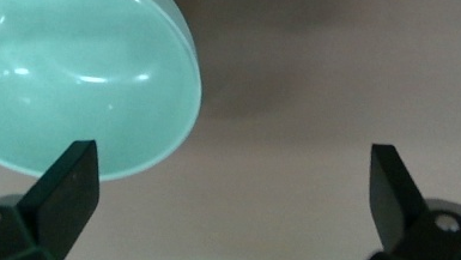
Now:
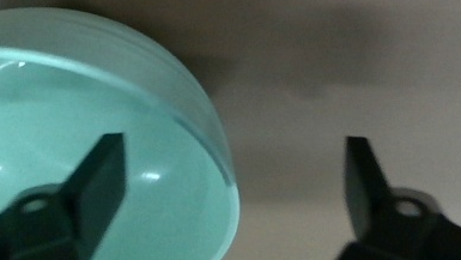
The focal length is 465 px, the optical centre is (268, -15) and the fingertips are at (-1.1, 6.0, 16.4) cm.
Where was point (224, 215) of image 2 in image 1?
[192, 104]
